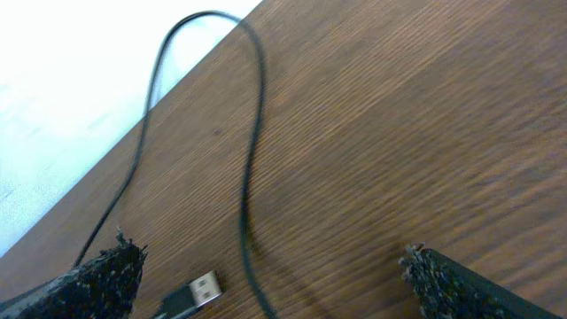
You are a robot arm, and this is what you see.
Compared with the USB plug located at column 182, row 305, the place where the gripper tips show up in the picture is higher.
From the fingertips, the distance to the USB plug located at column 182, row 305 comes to 8.4 cm.
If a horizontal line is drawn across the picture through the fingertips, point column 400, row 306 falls below it.
